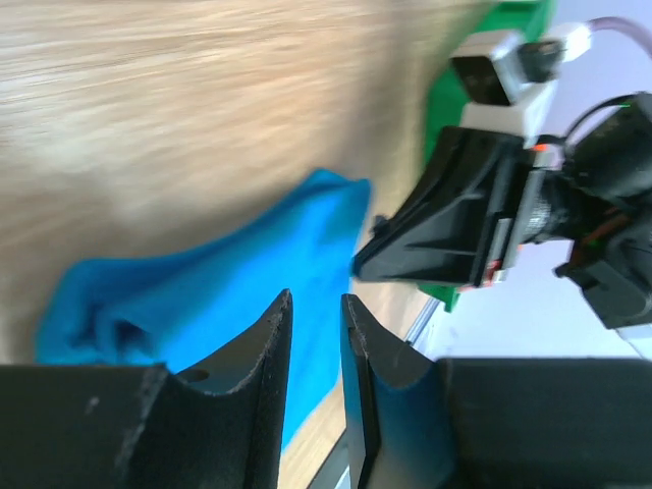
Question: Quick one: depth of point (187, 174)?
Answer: About 6.8 inches.

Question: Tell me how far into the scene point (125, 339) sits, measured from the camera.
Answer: About 5.8 inches.

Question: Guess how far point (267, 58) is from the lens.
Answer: About 7.5 inches.

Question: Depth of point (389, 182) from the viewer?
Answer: About 15.2 inches.

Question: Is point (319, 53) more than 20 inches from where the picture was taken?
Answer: No.

